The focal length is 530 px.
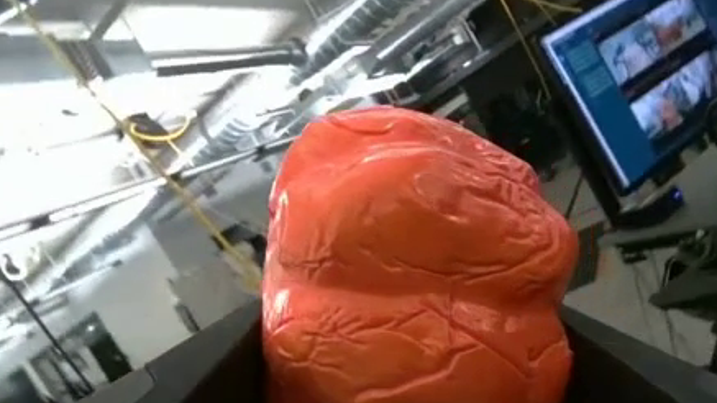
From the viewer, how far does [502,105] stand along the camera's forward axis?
5.495 metres

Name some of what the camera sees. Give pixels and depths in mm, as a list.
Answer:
- red-orange fruit (414,308): 84 mm

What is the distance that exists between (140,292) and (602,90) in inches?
206.72

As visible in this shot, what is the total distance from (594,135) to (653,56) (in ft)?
0.927

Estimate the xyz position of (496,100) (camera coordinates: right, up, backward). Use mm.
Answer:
(1409, 1022, -5510)

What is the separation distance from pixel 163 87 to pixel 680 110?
126.69 inches

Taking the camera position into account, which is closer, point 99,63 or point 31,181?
point 99,63

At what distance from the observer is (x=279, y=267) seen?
0.306 ft

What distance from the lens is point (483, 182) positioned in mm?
91

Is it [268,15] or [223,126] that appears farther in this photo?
[223,126]

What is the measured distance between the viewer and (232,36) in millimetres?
4106

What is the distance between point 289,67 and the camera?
181.38 inches

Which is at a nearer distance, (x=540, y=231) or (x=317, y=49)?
(x=540, y=231)

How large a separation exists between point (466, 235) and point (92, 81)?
11.183ft

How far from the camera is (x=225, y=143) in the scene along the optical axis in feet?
16.249

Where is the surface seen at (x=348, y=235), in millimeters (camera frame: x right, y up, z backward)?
(-2, -6, -86)

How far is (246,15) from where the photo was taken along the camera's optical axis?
399.4 centimetres

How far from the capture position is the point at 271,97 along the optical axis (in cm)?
485.9
